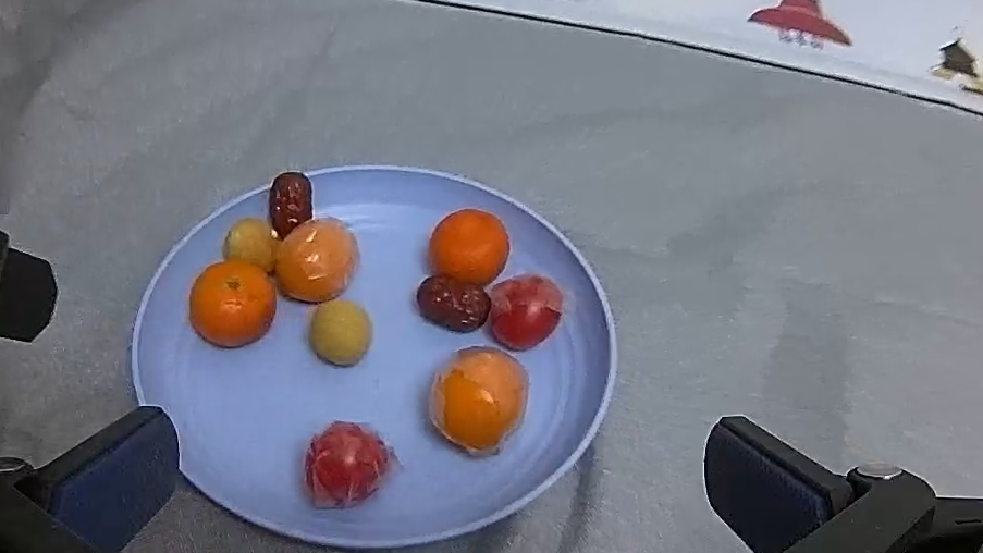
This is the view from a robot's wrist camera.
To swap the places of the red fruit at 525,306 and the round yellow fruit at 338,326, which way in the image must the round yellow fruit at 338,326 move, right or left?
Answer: right
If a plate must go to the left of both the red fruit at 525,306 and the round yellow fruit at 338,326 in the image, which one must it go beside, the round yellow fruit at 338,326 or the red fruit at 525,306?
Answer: the round yellow fruit
